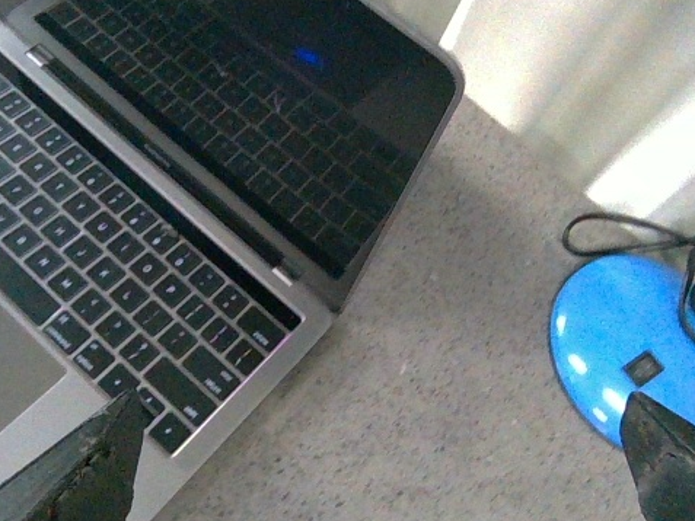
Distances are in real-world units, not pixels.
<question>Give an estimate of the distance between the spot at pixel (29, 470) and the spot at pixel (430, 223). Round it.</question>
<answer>Approximately 35 cm</answer>
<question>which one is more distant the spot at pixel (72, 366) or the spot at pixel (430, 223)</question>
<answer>The spot at pixel (430, 223)</answer>
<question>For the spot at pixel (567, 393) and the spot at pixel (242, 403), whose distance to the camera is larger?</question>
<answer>The spot at pixel (567, 393)</answer>
